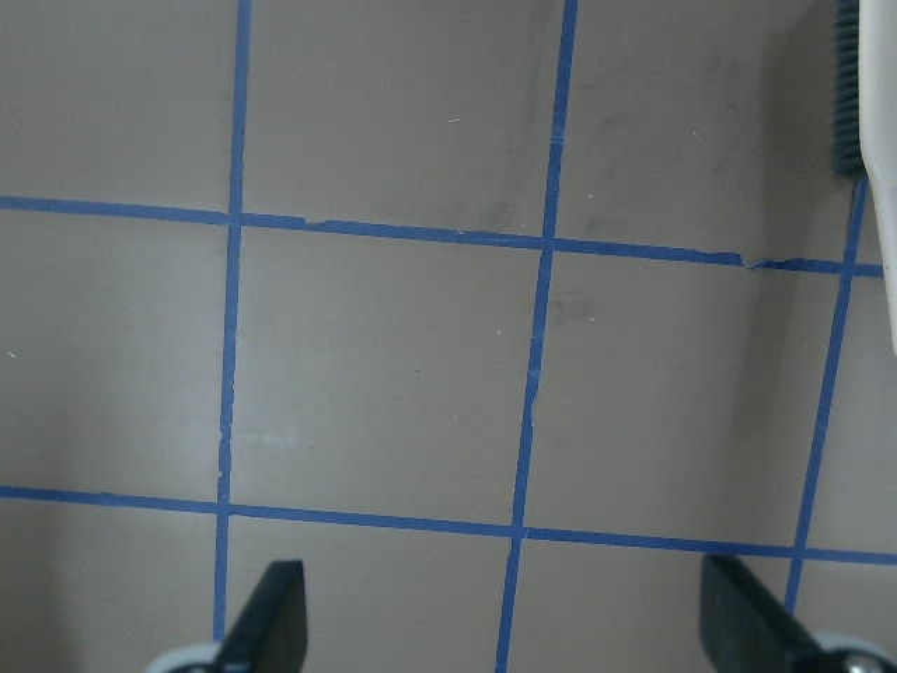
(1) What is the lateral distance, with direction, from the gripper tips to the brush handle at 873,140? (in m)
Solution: 0.276 metres to the right
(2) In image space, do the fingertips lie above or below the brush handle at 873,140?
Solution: below
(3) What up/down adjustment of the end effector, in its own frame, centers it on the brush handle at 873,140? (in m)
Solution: 0.163 metres up
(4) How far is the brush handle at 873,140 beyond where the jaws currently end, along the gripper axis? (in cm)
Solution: 30.6 centimetres
